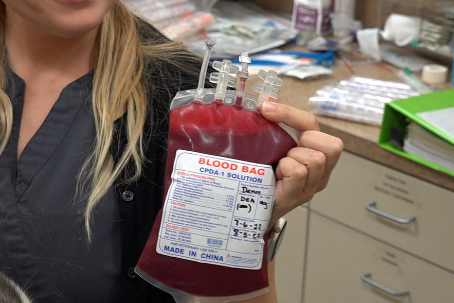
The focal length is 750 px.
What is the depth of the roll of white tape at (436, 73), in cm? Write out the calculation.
Opposite edges: (420, 74), (447, 74)
Real size ≈ 7.9 cm
Apparent size = 447 − 420 = 27 px
Depth = focal length × real size / apparent size = 750 × 7.9 / 27 = 219.4 cm
